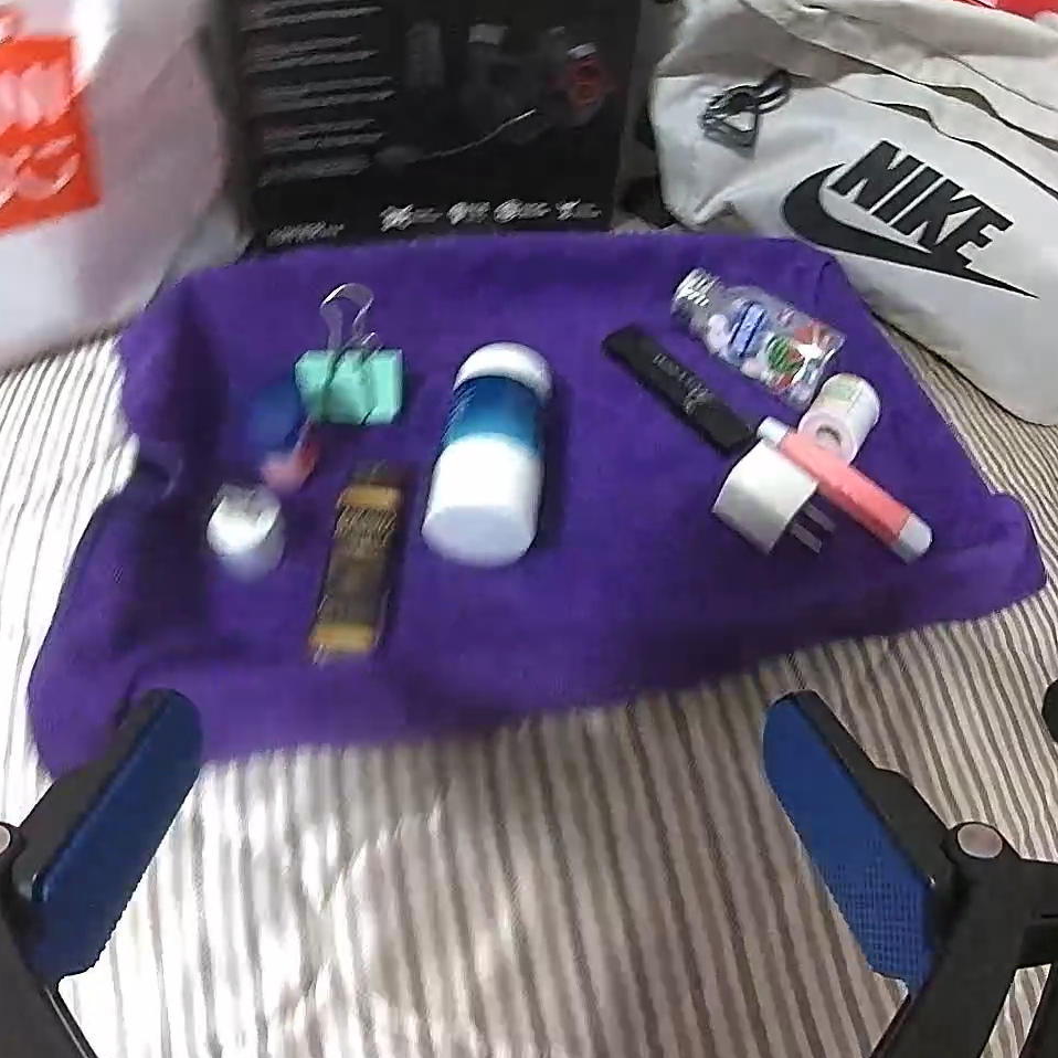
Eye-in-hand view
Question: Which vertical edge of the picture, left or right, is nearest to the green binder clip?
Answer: Left.

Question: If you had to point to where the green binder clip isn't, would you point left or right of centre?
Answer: Right.

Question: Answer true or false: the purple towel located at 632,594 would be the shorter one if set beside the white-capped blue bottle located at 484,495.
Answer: False.

